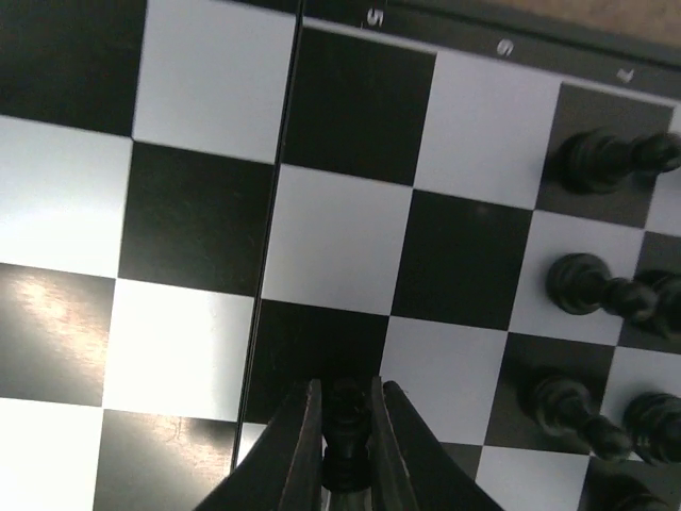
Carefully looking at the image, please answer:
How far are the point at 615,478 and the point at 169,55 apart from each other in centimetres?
15.8

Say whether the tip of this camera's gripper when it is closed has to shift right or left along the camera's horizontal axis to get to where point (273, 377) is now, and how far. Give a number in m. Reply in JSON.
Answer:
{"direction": "left", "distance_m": 0.017}

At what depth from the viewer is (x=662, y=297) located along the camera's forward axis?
10.4 centimetres

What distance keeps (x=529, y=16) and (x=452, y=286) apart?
0.221 ft

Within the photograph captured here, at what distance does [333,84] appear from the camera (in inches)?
3.72

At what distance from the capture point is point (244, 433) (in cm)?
10.2

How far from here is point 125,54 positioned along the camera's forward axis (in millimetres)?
89

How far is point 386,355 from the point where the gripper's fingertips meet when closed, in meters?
0.017

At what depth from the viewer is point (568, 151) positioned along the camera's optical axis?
10.2 cm

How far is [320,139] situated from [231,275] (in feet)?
0.123

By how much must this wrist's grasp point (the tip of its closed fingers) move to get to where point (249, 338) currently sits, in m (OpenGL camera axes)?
(-0.023, 0.015, -0.004)

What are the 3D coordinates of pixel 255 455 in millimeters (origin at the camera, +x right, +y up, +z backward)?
(-12, -30, -61)

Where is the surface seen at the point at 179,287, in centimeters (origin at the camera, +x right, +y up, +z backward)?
(-3.7, -0.8, -9.6)

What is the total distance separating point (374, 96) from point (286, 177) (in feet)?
0.090

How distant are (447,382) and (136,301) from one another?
0.258 feet

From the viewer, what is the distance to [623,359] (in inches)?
4.37

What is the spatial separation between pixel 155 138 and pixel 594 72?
105mm

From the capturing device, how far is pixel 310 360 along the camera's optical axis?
0.334 ft

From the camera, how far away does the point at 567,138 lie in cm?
10.2

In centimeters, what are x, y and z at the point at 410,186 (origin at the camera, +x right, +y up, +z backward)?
(1.7, 1.6, -9.9)

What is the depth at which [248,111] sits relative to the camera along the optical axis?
93 mm

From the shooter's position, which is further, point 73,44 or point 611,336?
point 611,336

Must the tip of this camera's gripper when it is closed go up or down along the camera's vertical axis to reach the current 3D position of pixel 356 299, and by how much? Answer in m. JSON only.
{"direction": "up", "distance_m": 0.024}
